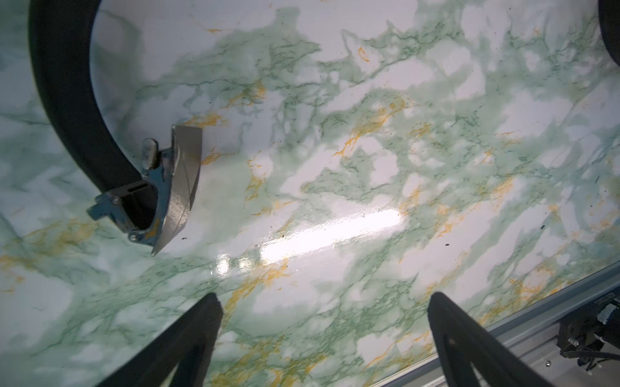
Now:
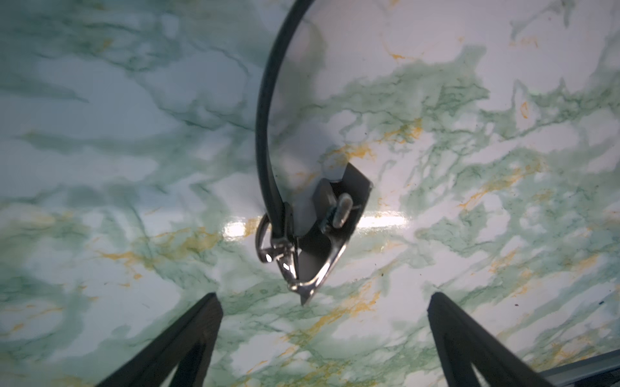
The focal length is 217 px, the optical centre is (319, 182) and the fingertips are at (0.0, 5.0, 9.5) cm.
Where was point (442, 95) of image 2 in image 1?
[273, 55]
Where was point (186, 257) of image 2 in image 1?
[65, 251]
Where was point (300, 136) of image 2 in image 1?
[145, 116]
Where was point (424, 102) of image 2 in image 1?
[257, 65]
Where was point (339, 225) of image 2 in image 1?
[149, 166]
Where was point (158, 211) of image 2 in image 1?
[23, 210]
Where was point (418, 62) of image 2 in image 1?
[236, 31]
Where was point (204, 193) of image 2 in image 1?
[66, 185]
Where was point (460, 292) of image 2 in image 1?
[378, 240]
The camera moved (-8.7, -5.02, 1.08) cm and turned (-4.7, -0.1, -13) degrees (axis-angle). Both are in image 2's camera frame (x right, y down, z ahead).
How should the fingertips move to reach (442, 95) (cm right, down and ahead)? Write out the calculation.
Match in image 1: (273, 55)
Lens distortion: small
Corrected for the turn = (273, 55) rotated by (4.7, 0.1, 13) degrees = (304, 22)
Parallax in x = 304 − 442 = -138 px
Pixels from centre = 304 − 319 = -15 px
Depth = (focal length × move right − pixels from centre × move ahead) / parallax = (217 × (-8.7) − (-15) × 1.08) / (-138) = (-1887.9 − (-16.2)) / (-138) = -1871.7 / (-138) = 13.6 cm
Right of the camera ≈ 7.7 cm
Down from the camera ≈ -5.1 cm
From the fingertips = (right, down, depth) − fingertips = (7.7, -5.1, 13.6) − (0.0, 5.0, 9.5) = (7.7, -10.1, 4.1) cm
Between the fingers? no
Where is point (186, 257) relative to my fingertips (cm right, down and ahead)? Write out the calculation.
Match in image 1: (65, 251)
Lens distortion: small
Corrected for the turn = (65, 251) rotated by (4.7, 0.1, 13) degrees = (62, 174)
Parallax in x = 62 − 186 = -124 px
Pixels from centre = 62 − 319 = -257 px
Depth = (focal length × move right − pixels from centre × move ahead) / parallax = (217 × (-8.7) − (-257) × 1.08) / (-124) = (-1887.9 − (-277.56)) / (-124) = -1610.34 / (-124) = 13.0 cm
Right of the camera ≈ -8.1 cm
Down from the camera ≈ 4.3 cm
From the fingertips = (right, down, depth) − fingertips = (-8.1, 4.3, 13.0) − (0.0, 5.0, 9.5) = (-8.1, -0.7, 3.5) cm
Between the fingers? no
